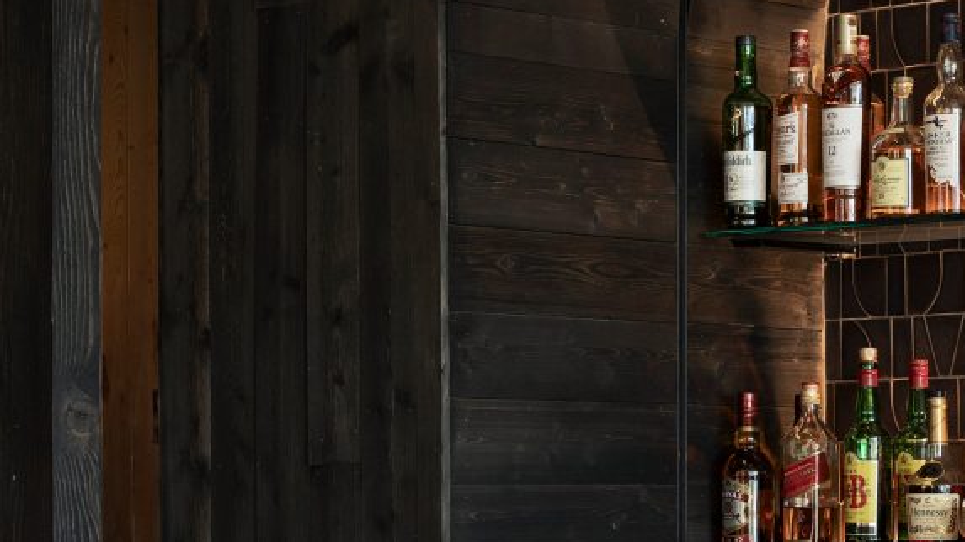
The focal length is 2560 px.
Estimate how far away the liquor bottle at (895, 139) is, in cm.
362.3
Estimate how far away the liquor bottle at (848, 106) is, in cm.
366.8
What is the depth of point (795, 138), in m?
3.746
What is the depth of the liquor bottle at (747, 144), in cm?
377.9
